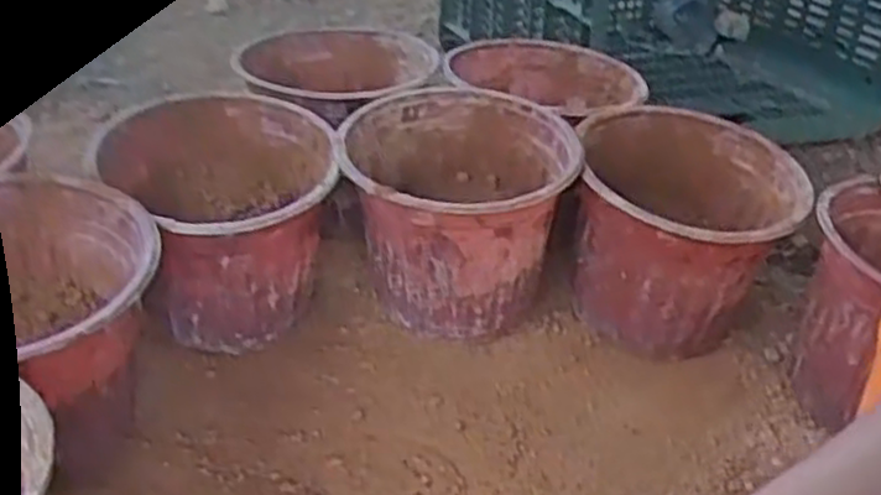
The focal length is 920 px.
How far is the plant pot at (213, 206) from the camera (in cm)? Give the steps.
Endpoints: (215, 91), (215, 353)
True size ≈ 19.3 cm
Apparent size = 353 - 91 = 262 px
Distance from the camera = focal length × true size / apparent size = 920 × 19.3 / 262 = 67.8 cm
